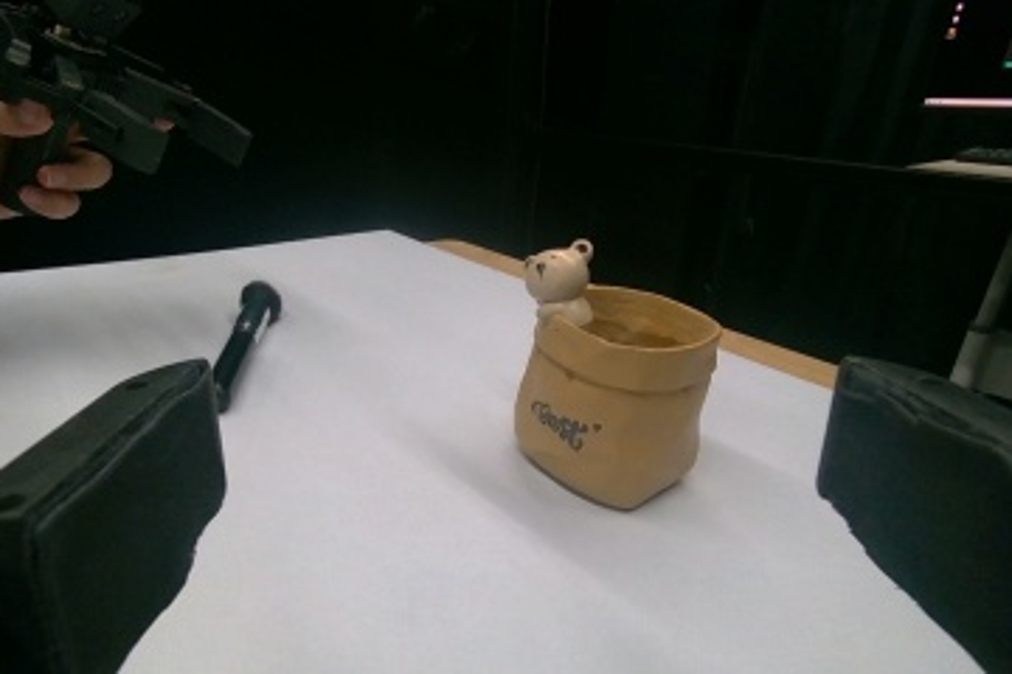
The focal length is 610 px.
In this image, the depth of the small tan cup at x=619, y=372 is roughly 9 in.
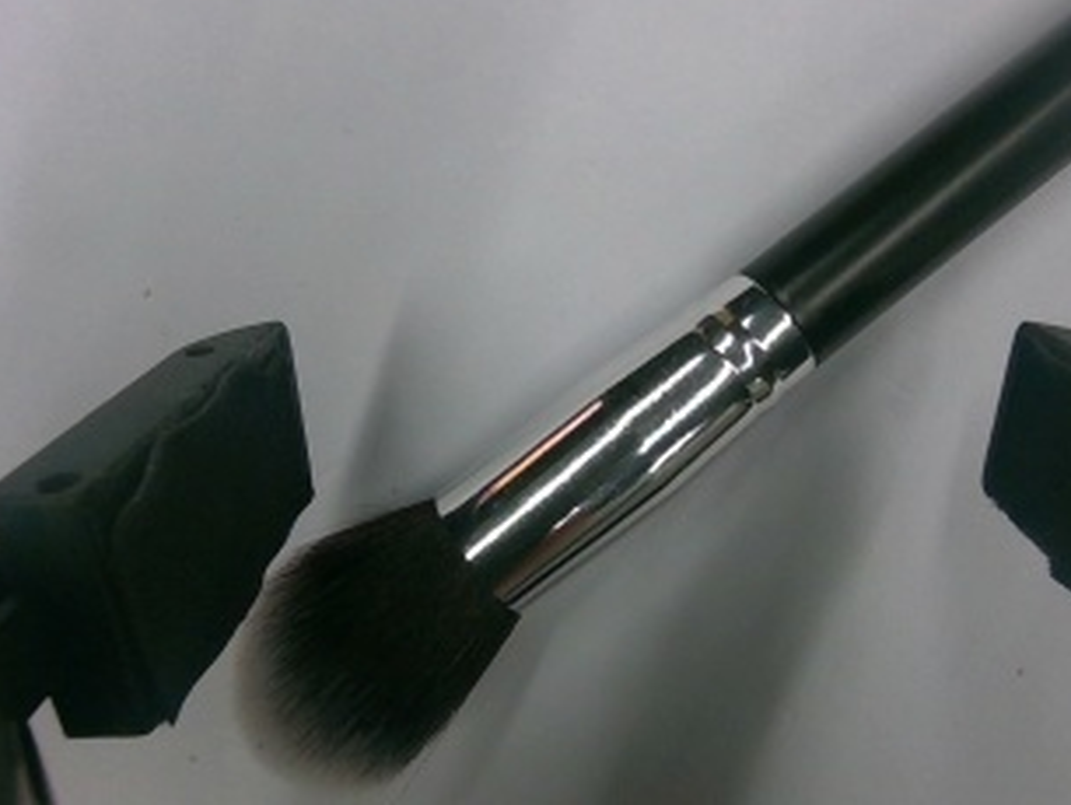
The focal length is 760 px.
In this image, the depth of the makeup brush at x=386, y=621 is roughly 4 in.
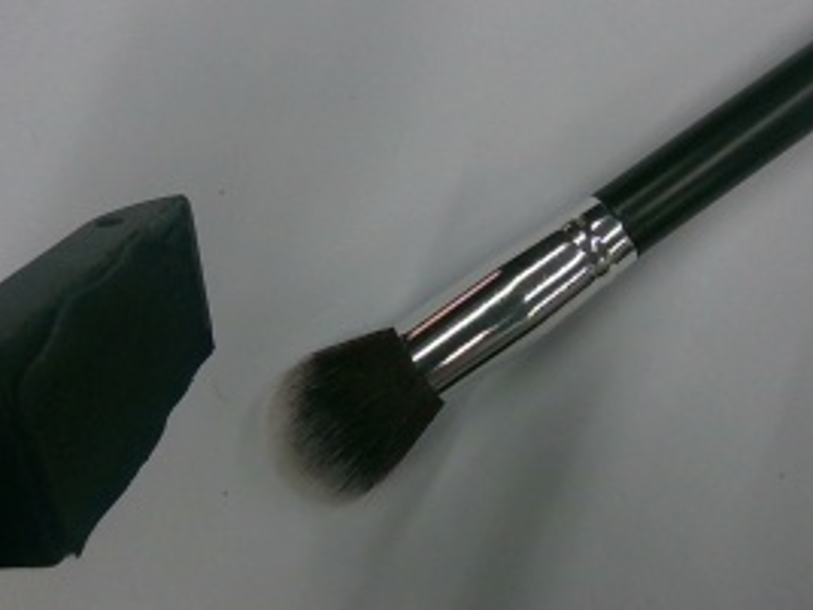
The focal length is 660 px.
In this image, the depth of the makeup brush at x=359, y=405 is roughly 5 in.
